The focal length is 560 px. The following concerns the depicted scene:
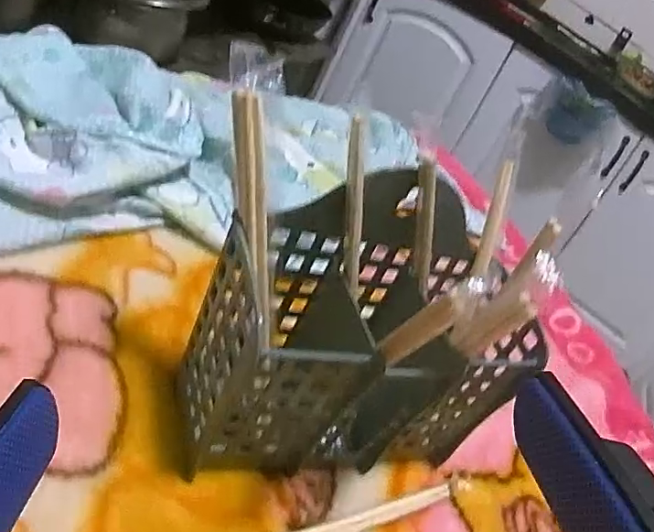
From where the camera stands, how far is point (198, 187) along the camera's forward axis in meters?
0.43

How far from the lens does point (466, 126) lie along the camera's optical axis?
57.42 inches

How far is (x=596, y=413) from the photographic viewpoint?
1.535ft

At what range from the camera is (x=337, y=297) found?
28.6 centimetres

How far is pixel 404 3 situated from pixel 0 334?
1385 millimetres

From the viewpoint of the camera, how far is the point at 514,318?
0.22 meters

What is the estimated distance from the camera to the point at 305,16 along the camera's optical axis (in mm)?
1297

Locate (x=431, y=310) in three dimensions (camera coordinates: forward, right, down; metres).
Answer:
(0.198, 0.037, 0.016)

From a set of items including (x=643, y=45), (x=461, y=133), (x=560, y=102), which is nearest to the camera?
(x=560, y=102)

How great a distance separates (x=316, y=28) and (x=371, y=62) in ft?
0.72

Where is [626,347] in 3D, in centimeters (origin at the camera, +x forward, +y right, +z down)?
(150.4, 89.3, 24.9)

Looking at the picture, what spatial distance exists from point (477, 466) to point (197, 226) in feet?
0.87

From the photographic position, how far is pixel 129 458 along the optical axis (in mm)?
266

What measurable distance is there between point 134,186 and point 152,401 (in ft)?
0.55

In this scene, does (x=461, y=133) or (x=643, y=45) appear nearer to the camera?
(x=461, y=133)

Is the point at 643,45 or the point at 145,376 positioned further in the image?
the point at 643,45

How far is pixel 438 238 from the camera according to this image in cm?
31.0
